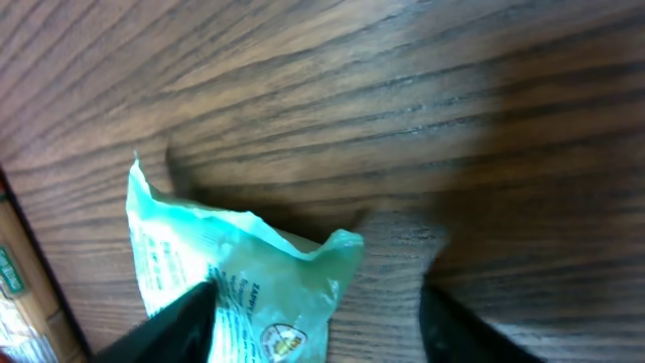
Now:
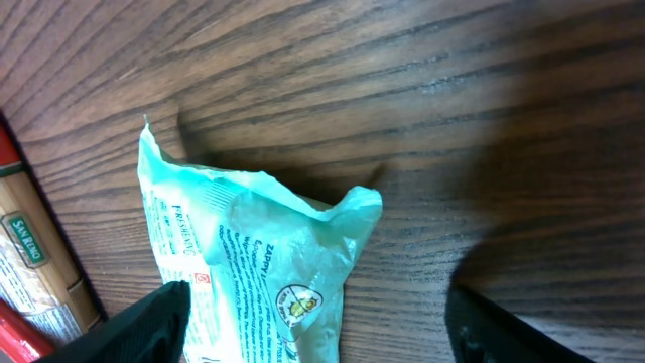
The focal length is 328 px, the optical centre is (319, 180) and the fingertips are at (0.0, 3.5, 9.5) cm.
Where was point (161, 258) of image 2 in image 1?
[147, 293]
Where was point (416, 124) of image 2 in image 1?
[394, 168]
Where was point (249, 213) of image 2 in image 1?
[236, 251]
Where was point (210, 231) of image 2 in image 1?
[197, 268]
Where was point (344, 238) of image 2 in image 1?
[327, 279]
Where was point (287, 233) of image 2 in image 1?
[273, 273]
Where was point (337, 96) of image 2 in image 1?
[319, 139]
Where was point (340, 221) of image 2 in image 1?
[323, 262]
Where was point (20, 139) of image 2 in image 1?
[5, 168]
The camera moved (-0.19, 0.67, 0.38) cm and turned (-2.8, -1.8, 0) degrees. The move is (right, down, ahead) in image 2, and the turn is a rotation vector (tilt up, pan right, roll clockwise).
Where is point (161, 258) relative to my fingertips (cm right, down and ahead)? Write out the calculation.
Same point in image 1: (147, 293)
Lens distortion: small
Without the rotation = (147, 293) rotated by (2.8, 1.8, 0) degrees = (162, 274)
Disparity in y = 274 - 258 = 16 px
Pixels from centre = 274 - 180 = 94 px
Depth = (focal length * move down - pixels from centre * move ahead) / disparity = (328 * 0.67 - 94 * 0.38) / 16 = (219.76 - 35.72) / 16 = 184.04 / 16 = 11.5 cm
Right of the camera = (x - centre x) * depth / focal length = (161 - 319) * 11.5 / 328 = -5.5 cm
Down from the camera = (y - centre y) * depth / focal length = (258 - 180) * 11.5 / 328 = 2.7 cm
Offset = (right, down, depth) - fingertips = (-5.5, 2.7, 11.5) - (0.0, 3.5, 9.5) = (-5.5, -0.8, 2.0) cm
Between the fingers? no
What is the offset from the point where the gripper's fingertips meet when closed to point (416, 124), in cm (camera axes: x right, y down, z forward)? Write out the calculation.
Same point in image 1: (394, 168)
Lens distortion: small
Without the rotation = (394, 168) rotated by (2.8, 1.8, 0) degrees = (405, 152)
Disparity in y = 152 - 124 = 28 px
Pixels from centre = 152 - 180 = -28 px
Depth = (focal length * move down - pixels from centre * move ahead) / disparity = (328 * 0.67 - (-28) * 0.38) / 28 = (219.76 - (-10.64)) / 28 = 230.4 / 28 = 8.2 cm
Right of the camera = (x - centre x) * depth / focal length = (416 - 319) * 8.2 / 328 = 2.4 cm
Down from the camera = (y - centre y) * depth / focal length = (124 - 180) * 8.2 / 328 = -1.4 cm
Offset = (right, down, depth) - fingertips = (2.4, -1.4, 8.2) - (0.0, 3.5, 9.5) = (2.4, -4.9, -1.3) cm
Between the fingers? no
